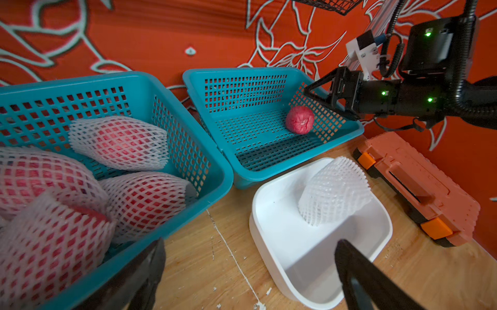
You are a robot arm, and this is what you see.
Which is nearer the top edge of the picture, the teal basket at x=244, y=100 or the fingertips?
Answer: The teal basket at x=244, y=100.
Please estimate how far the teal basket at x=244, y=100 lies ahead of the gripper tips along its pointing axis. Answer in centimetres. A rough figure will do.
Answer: Roughly 41 centimetres.
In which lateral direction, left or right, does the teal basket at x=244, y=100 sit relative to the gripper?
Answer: Left.
